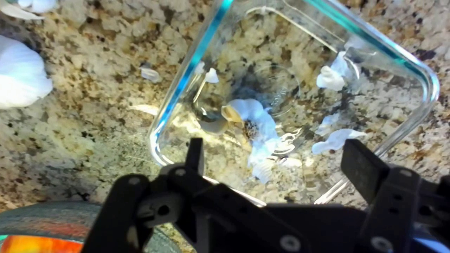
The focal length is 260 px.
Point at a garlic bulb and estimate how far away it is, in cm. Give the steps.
Position in the image: (25, 83)
Opposite edges: (26, 46), (26, 106)
Apparent span = 106 - 46 = 60 px
Actual span: about 5.1 cm
Distance from the camera = focal length * actual span / apparent span = 260 * 5.1 / 60 = 22.1 cm
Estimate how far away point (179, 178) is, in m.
0.11
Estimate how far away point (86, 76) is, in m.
0.24
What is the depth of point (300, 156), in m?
0.28
